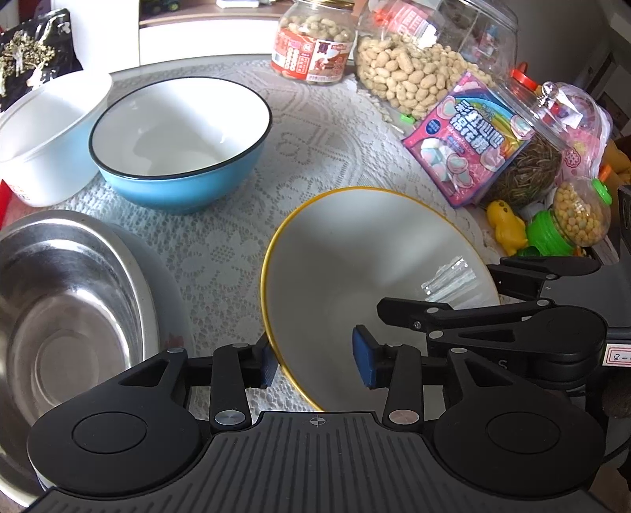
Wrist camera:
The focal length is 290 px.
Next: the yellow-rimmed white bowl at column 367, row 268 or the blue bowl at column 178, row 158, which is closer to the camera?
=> the yellow-rimmed white bowl
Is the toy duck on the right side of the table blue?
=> No, the toy duck is yellow.
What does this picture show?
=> Your black gripper is over a table with a lace-patterned white cloth, where several bowls sit near clear jars of nuts, a pink packet and a small yellow toy duck.
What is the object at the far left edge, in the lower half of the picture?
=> It is a shiny metal bowl.
